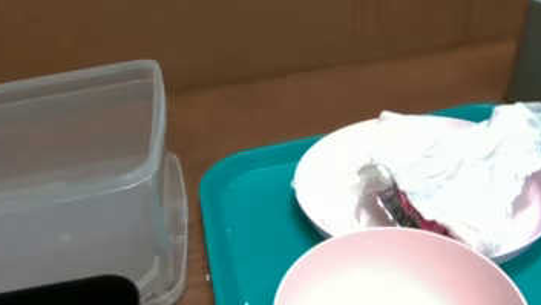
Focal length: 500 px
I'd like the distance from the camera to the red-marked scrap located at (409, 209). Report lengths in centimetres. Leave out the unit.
30.7

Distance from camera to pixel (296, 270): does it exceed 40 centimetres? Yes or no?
no

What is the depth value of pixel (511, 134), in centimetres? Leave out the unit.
35.6

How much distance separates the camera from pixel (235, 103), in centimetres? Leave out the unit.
56.4

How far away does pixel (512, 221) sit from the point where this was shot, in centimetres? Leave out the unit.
34.4

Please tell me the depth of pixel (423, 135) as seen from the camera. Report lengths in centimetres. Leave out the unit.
42.4

